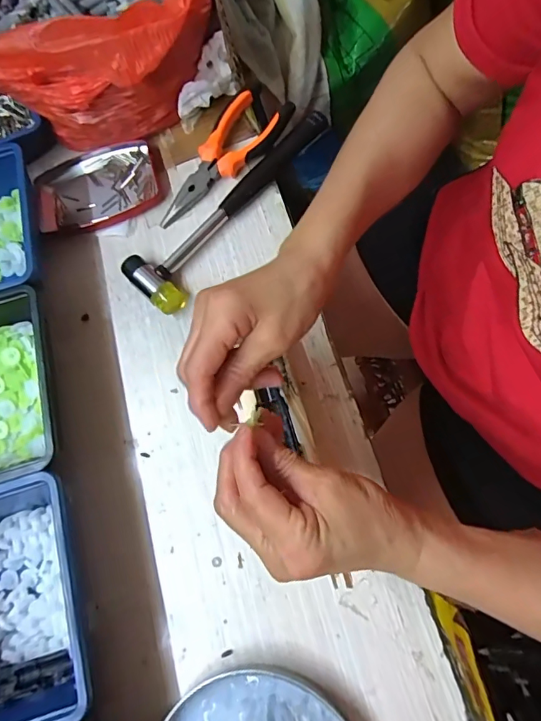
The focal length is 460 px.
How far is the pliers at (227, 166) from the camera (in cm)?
43.3
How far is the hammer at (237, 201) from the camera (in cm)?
41.6
